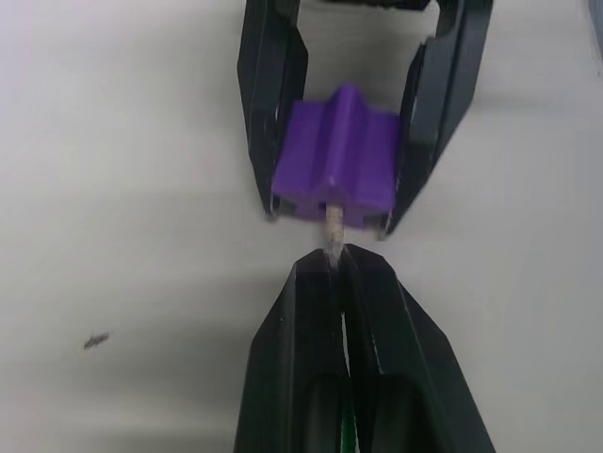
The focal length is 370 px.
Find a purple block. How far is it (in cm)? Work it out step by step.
Location: (337, 155)
Edges: (331, 203), (352, 86)
Apparent size = √((352 − 331)² + (203 − 86)²) = 119 px
Physical size ≈ 3.2 cm
Distance = focal length × physical size ÷ apparent size = 370 × 3.2 ÷ 119 = 9.9 cm
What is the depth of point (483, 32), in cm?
9.2
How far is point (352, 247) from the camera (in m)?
0.091
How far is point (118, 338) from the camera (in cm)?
10.0
